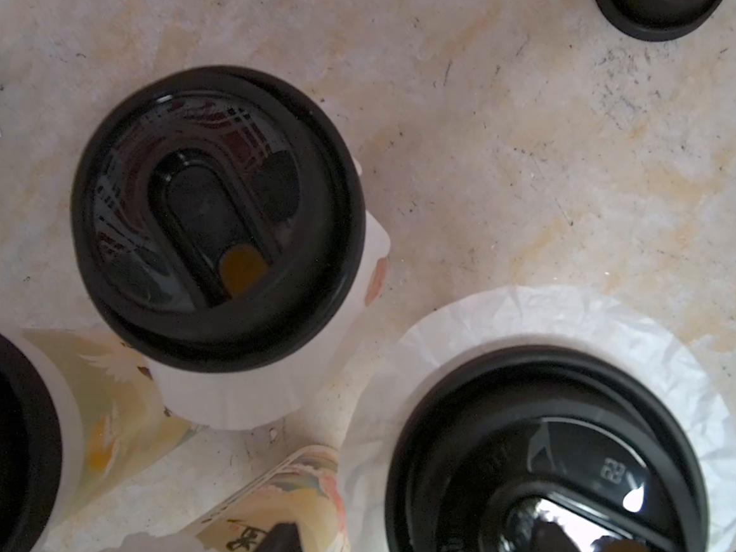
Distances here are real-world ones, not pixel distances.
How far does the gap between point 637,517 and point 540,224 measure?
0.218 m

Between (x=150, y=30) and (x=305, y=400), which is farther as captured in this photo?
(x=150, y=30)

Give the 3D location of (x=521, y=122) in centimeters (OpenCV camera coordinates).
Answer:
(10.9, -10.0, 29.8)

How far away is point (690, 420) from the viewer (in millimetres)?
110

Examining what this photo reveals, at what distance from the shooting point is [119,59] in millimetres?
355

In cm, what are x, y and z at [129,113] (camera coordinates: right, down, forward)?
(-6.7, -4.3, 13.3)

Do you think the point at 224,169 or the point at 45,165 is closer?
the point at 224,169

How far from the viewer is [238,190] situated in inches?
4.94

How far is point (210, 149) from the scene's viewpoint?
0.128 meters

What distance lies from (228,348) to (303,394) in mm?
27

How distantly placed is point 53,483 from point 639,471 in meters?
0.182

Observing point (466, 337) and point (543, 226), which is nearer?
point (466, 337)

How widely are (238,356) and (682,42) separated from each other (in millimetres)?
342

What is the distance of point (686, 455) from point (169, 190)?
0.521 feet

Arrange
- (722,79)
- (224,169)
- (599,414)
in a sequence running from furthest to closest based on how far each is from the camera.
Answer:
(722,79), (224,169), (599,414)

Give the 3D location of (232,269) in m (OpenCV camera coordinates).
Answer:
(-0.038, -0.001, 0.126)

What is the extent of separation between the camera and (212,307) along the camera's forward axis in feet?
0.390

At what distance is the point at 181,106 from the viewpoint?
0.131m

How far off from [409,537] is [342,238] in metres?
0.083

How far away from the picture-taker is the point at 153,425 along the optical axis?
0.688 ft

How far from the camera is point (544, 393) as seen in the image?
109mm

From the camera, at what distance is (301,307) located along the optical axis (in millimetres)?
128

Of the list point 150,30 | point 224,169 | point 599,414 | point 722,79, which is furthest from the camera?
point 150,30
